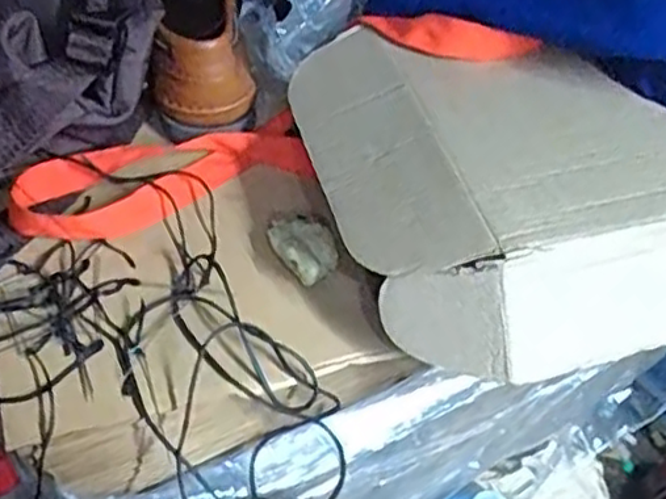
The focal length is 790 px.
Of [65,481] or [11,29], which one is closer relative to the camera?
[65,481]

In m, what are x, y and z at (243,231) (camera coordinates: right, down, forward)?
(-0.054, -0.011, 0.480)

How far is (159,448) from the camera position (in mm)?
420

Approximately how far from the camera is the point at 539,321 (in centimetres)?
40.4

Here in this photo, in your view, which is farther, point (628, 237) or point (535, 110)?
point (535, 110)

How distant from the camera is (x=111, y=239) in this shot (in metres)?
0.465

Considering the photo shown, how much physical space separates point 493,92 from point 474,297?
0.133 metres

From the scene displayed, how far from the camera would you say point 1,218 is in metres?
0.457

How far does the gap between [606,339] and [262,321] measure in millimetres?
186

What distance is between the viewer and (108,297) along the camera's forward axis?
44.3 cm

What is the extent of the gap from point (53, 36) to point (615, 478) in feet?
2.459

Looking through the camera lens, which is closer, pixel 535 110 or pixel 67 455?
pixel 67 455

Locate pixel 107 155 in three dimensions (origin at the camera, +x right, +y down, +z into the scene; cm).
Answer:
(-14.0, -5.8, 48.8)

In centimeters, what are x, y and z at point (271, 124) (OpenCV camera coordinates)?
(-4.1, -8.4, 52.9)

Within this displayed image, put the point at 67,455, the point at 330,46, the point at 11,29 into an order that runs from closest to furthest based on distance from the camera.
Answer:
1. the point at 67,455
2. the point at 11,29
3. the point at 330,46

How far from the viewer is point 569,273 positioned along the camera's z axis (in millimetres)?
402

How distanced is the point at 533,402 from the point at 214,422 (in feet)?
0.702

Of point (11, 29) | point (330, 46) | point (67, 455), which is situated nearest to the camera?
point (67, 455)

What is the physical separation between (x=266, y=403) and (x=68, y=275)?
134 millimetres

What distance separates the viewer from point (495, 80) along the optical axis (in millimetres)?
469

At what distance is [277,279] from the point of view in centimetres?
46.5

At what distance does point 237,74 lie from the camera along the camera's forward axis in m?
0.487

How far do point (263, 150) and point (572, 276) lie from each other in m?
0.214
